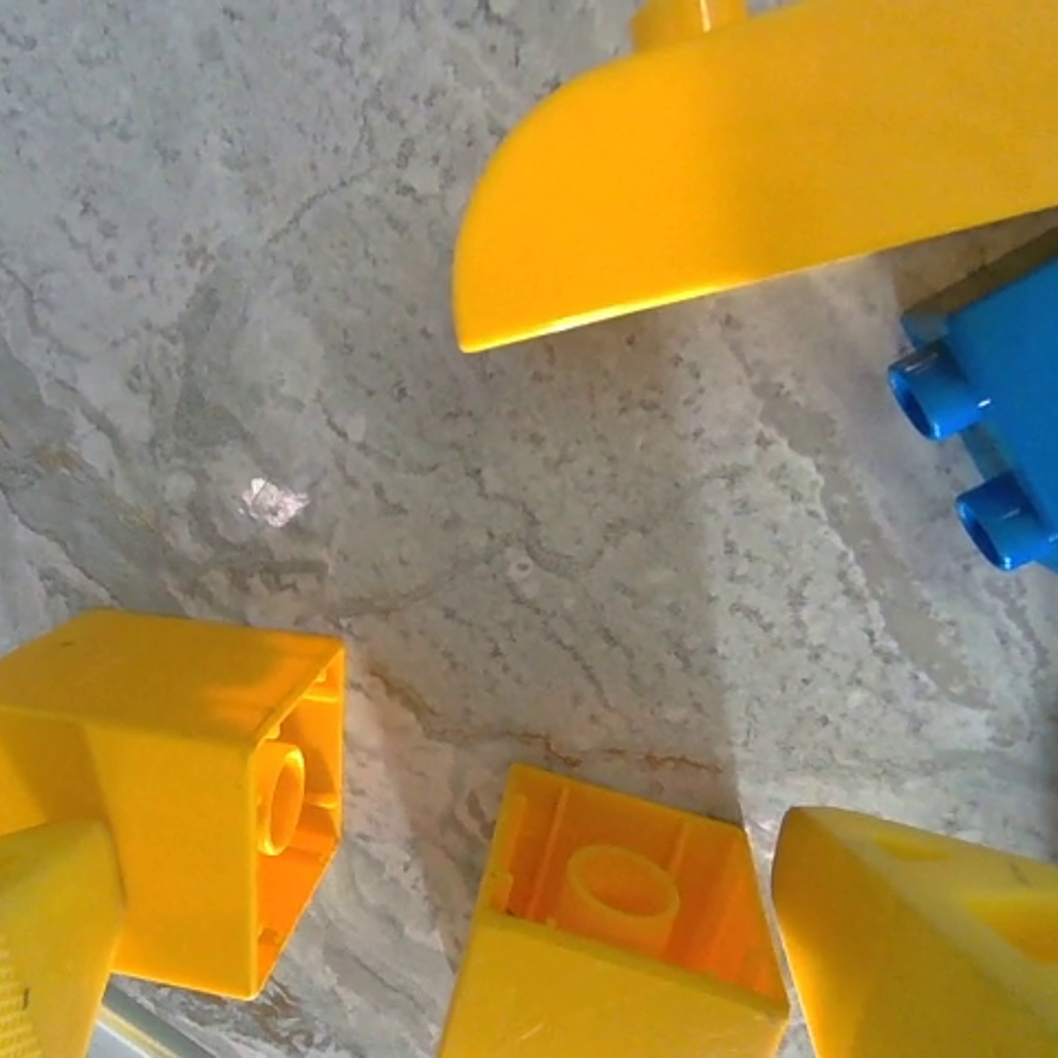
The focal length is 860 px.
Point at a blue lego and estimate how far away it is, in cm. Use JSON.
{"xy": [1026, 362], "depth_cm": 8.0}
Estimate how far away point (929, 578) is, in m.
0.10
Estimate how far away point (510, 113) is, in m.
0.10
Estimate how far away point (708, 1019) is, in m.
0.09
